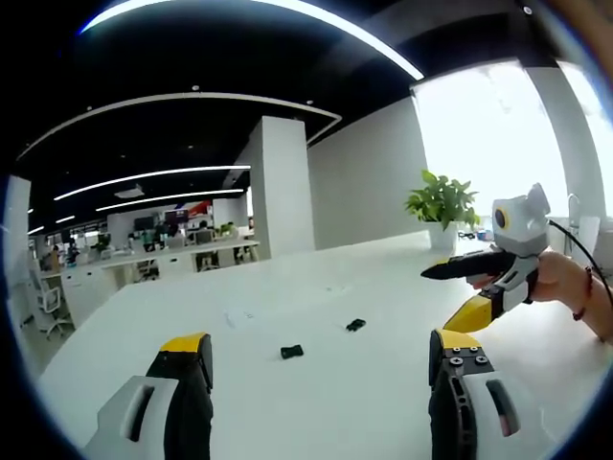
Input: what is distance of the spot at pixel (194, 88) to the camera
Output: 1396 mm
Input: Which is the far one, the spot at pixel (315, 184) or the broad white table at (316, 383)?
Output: the spot at pixel (315, 184)
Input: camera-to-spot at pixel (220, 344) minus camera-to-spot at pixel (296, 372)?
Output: 58 mm
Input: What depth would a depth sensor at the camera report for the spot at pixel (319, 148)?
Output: 3524 mm
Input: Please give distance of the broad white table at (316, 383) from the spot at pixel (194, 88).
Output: 2513 mm
